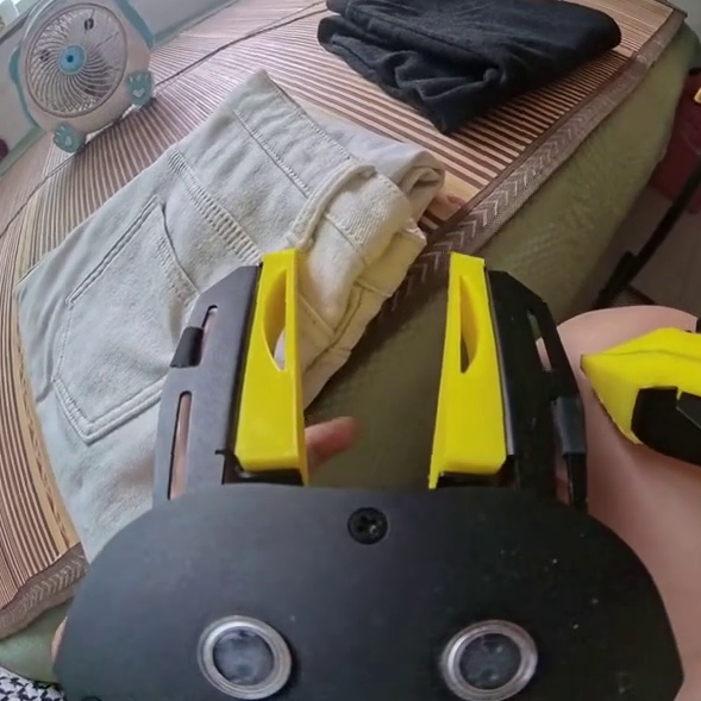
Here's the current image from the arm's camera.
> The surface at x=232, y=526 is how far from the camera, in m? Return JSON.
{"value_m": 0.054}
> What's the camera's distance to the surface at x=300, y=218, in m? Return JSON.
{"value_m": 0.184}
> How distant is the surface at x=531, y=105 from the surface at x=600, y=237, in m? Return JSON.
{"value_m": 0.164}
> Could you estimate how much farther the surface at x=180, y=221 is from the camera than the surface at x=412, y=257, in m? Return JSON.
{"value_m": 0.035}
